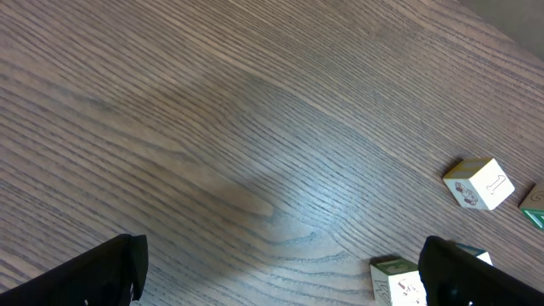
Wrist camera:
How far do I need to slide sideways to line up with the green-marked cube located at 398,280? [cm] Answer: Right: 9.0 cm.
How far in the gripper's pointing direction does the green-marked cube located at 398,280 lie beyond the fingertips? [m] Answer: ~0.066 m.
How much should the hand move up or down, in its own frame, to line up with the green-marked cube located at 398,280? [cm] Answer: Down: 9.7 cm.
